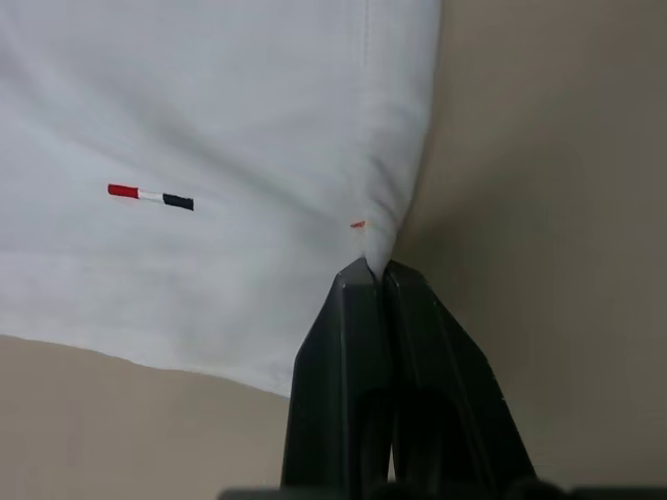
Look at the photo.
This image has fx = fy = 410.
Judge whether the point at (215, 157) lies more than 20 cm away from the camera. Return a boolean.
False
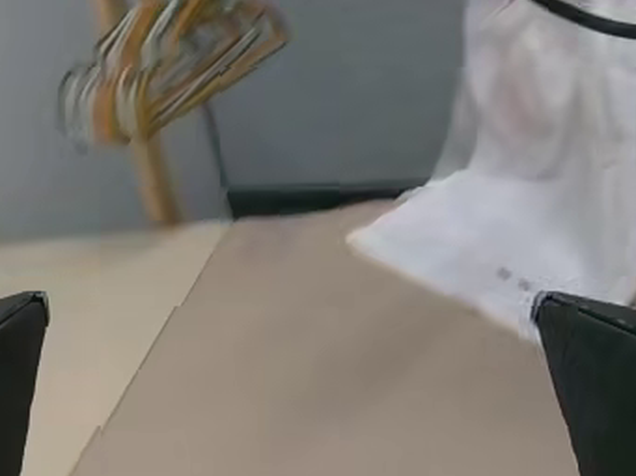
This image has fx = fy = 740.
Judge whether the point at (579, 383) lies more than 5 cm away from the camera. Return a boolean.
True
